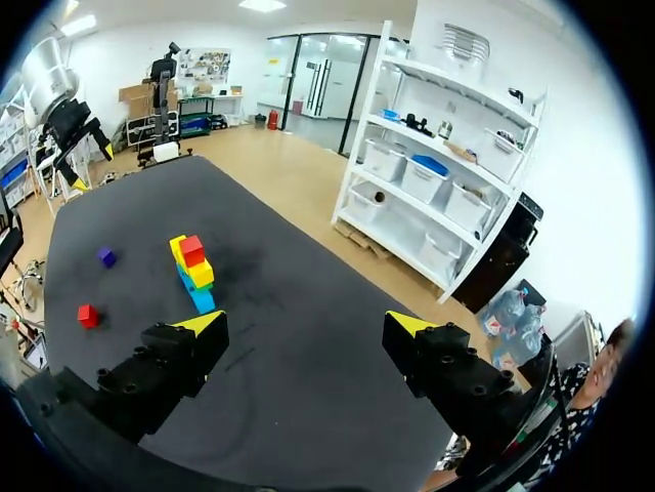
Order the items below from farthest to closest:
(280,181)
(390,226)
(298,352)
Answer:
1. (280,181)
2. (390,226)
3. (298,352)

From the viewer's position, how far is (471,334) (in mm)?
1122

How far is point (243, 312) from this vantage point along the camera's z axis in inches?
13.28

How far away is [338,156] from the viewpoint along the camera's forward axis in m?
3.335

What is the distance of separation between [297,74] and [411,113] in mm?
2945

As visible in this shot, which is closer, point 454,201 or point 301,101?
point 454,201

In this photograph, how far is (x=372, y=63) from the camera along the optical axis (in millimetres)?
2285

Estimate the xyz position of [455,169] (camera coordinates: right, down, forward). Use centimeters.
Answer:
(108.9, -52.8, 133.6)

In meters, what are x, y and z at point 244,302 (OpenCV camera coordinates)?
(-0.121, 0.112, 0.352)

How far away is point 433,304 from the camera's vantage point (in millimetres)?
1320

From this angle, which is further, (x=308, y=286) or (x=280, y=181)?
(x=280, y=181)

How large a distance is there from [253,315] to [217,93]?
445.2cm

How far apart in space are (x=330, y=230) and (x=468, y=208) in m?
1.079

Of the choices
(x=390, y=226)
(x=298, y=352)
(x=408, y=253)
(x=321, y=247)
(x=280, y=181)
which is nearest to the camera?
(x=298, y=352)

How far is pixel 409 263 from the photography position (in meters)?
1.469

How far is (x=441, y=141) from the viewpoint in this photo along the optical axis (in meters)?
1.090

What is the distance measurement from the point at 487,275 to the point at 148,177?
2.011 meters

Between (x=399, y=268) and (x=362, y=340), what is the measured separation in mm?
1359

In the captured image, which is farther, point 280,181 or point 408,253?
point 280,181

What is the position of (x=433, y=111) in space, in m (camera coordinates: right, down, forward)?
(0.937, -0.997, 1.286)

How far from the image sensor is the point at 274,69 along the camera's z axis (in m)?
3.322

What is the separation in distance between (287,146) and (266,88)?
179.2cm

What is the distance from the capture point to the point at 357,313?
0.382 meters
